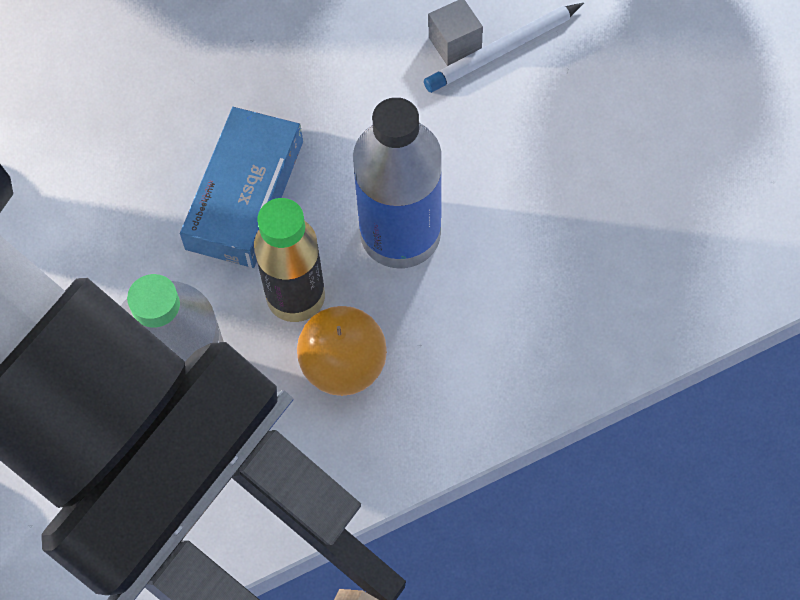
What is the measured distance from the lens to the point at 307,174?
1.101m

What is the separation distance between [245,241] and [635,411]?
301 mm

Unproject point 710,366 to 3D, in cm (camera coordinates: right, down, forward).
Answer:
(21.7, 4.7, 103.3)

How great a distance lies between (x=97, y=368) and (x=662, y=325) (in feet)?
1.925

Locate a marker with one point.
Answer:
[500,47]

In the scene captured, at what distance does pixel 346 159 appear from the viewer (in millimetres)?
1106

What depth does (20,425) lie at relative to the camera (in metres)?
0.532

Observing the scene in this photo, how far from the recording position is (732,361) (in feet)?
3.440

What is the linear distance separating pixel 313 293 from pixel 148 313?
0.533 feet

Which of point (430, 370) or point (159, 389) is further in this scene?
point (430, 370)

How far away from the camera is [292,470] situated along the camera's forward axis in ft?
1.907

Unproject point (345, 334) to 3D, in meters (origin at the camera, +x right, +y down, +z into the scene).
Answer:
(-0.036, 0.023, 0.982)

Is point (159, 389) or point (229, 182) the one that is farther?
point (229, 182)

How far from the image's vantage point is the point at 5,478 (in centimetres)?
100.4

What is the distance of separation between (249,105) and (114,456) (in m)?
0.628

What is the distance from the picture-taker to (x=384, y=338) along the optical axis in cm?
100.5

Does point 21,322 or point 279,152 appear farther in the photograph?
point 279,152

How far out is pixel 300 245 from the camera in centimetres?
96.7
